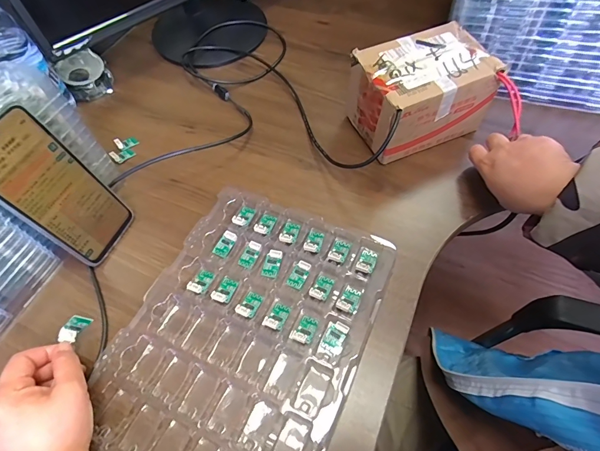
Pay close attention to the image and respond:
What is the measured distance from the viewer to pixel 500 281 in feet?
3.79

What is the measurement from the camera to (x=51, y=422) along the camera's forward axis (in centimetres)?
26.6

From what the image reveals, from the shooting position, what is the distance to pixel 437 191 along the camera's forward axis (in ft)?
1.44

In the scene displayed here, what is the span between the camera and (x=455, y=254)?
1.21 metres

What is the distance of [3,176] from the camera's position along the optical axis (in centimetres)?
30.8

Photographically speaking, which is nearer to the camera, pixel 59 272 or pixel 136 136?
pixel 59 272

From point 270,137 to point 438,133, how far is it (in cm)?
21.7

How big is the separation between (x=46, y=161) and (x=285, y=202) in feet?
0.79

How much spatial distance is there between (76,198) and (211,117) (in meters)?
0.22

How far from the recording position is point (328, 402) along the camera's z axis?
1.021 ft

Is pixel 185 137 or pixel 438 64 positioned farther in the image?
pixel 185 137

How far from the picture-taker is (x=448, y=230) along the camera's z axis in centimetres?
40.6

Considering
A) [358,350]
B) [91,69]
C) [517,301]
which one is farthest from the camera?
[517,301]

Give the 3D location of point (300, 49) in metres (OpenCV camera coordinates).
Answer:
(0.000, -0.289, 0.599)

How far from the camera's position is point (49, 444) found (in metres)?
0.26

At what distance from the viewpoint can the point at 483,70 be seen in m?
0.40

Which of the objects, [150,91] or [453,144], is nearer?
[453,144]

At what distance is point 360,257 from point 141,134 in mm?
347

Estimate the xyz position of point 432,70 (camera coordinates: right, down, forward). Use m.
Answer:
(0.147, -0.172, 0.405)

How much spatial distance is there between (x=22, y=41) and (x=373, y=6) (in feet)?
1.76

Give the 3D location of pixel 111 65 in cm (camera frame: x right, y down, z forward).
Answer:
(-30.7, -26.0, 59.1)

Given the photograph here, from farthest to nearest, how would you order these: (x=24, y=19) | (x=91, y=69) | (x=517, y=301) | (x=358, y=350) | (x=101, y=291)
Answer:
(x=517, y=301), (x=91, y=69), (x=24, y=19), (x=101, y=291), (x=358, y=350)

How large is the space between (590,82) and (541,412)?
1.421 ft
